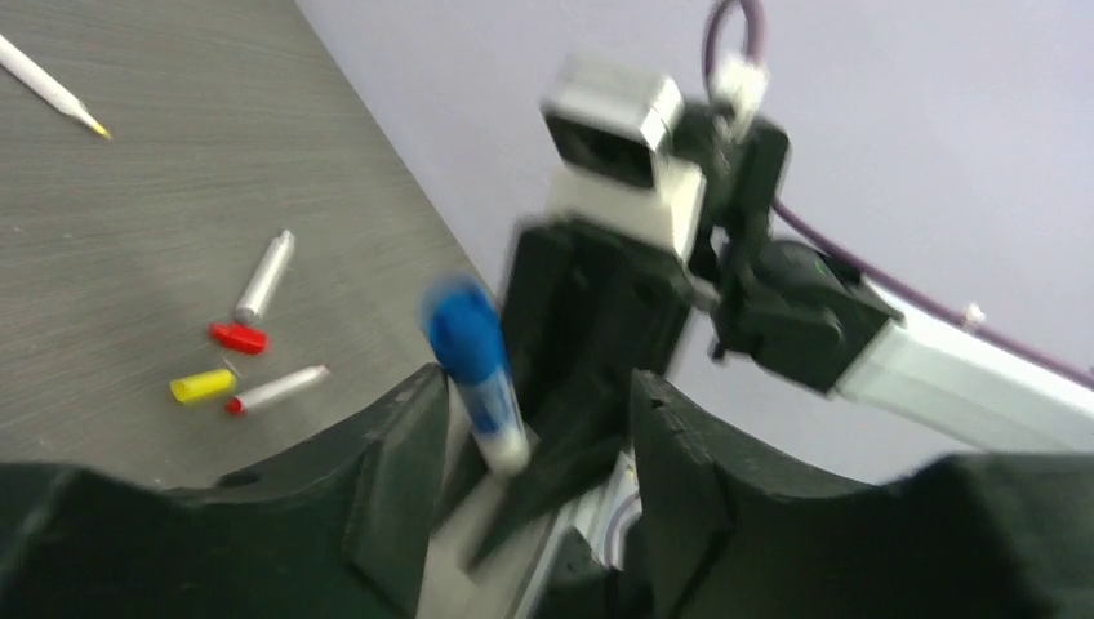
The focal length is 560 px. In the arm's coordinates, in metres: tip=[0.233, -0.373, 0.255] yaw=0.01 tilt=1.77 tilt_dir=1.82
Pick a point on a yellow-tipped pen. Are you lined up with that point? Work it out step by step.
Yellow-tipped pen: pixel (52, 88)
Going straight down, the gripper lands at: (495, 408)
Gap right in the image ≈ -0.221 m
Gap up in the image ≈ 0.243 m
Image right, in the arm's axes = (cos(yaw), sin(yaw)) = (cos(0.01), sin(0.01)) = (1.000, 0.010)
Image up, in the arm's axes = (-sin(yaw), cos(yaw)) = (-0.010, 1.000)
Move = gap right × image right + gap up × image up = -0.221 × (1.000, 0.010) + 0.243 × (-0.010, 1.000) = (-0.223, 0.241) m
Goal = tip + move = (0.233, -0.373) + (-0.223, 0.241) = (0.010, -0.132) m
Distance to move = √((-0.223)² + 0.241²) = 0.328 m
Lined up (within 0.02 m)? 0.328 ≥ 0.02, so no
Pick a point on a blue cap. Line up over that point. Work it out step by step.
Blue cap: pixel (467, 342)
Going straight down, the gripper lands at: (495, 408)
Gap right in the image ≈ -0.024 m
Gap up in the image ≈ -0.007 m, after correcting for the viewing angle (in raw pixels, the point is above the landing spot)
Image right, in the arm's axes = (cos(yaw), sin(yaw)) = (cos(0.01), sin(0.01)) = (1.000, 0.010)
Image up, in the arm's axes = (-sin(yaw), cos(yaw)) = (-0.010, 1.000)
Move = gap right × image right + gap up × image up = -0.024 × (1.000, 0.010) + (-0.007) × (-0.010, 1.000) = (-0.024, -0.007) m
Goal = tip + move = (0.233, -0.373) + (-0.024, -0.007) = (0.209, -0.380) m
Distance to move = √((-0.024)² + (-0.007)²) = 0.025 m
Lined up before the move (within 0.02 m)? 0.025 ≥ 0.02, so no
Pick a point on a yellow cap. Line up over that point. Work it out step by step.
Yellow cap: pixel (203, 384)
Going straight down, the gripper lands at: (495, 408)
Gap right in the image ≈ -0.045 m
Gap up in the image ≈ 0.132 m
Image right, in the arm's axes = (cos(yaw), sin(yaw)) = (cos(0.01), sin(0.01)) = (1.000, 0.010)
Image up, in the arm's axes = (-sin(yaw), cos(yaw)) = (-0.010, 1.000)
Move = gap right × image right + gap up × image up = -0.045 × (1.000, 0.010) + 0.132 × (-0.010, 1.000) = (-0.046, 0.132) m
Goal = tip + move = (0.233, -0.373) + (-0.046, 0.132) = (0.187, -0.241) m
Distance to move = √((-0.046)² + 0.132²) = 0.140 m
Lined up before the move (within 0.02 m)? 0.140 ≥ 0.02, so no
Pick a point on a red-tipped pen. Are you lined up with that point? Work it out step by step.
Red-tipped pen: pixel (278, 388)
Going straight down, the gripper lands at: (495, 408)
Gap right in the image ≈ -0.007 m
Gap up in the image ≈ 0.164 m
Image right, in the arm's axes = (cos(yaw), sin(yaw)) = (cos(0.01), sin(0.01)) = (1.000, 0.010)
Image up, in the arm's axes = (-sin(yaw), cos(yaw)) = (-0.010, 1.000)
Move = gap right × image right + gap up × image up = -0.007 × (1.000, 0.010) + 0.164 × (-0.010, 1.000) = (-0.009, 0.164) m
Goal = tip + move = (0.233, -0.373) + (-0.009, 0.164) = (0.224, -0.209) m
Distance to move = √((-0.009)² + 0.164²) = 0.164 m
Lined up (within 0.02 m)? 0.164 ≥ 0.02, so no
